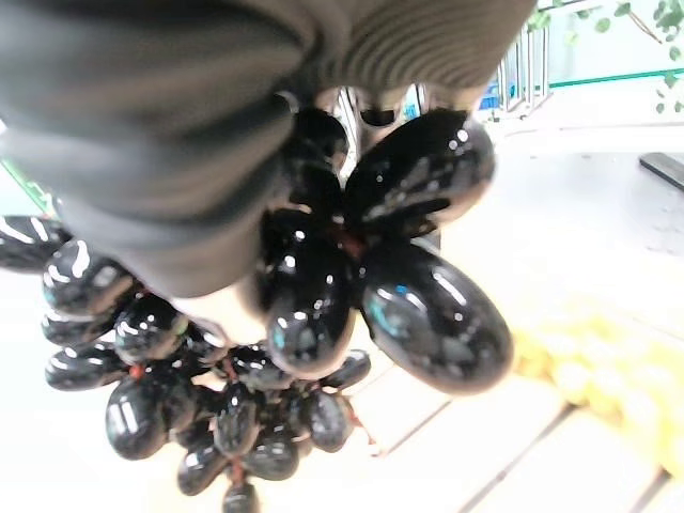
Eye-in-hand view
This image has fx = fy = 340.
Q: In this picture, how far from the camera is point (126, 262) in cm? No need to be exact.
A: 7 centimeters or so.
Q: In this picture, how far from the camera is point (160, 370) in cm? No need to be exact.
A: 14 centimeters or so.
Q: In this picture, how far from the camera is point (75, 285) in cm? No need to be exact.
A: 10 centimeters or so.
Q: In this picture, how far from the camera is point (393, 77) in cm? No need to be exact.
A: 7 centimeters or so.
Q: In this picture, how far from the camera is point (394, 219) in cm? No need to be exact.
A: 8 centimeters or so.
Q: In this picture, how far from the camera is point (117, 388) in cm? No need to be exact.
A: 13 centimeters or so.
